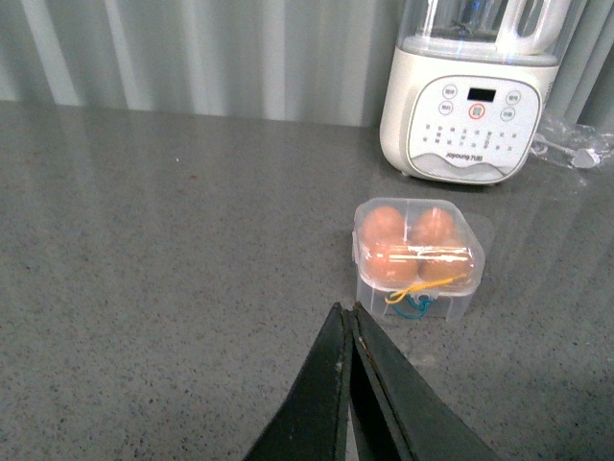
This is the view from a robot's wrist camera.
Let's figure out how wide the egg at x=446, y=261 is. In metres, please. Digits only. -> 0.037
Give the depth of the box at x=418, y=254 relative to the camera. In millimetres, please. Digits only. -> 299
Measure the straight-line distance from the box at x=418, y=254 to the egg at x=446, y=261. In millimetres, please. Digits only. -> 21
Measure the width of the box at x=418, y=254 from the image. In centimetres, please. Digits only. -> 10.1
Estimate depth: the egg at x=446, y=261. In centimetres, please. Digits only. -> 29.1
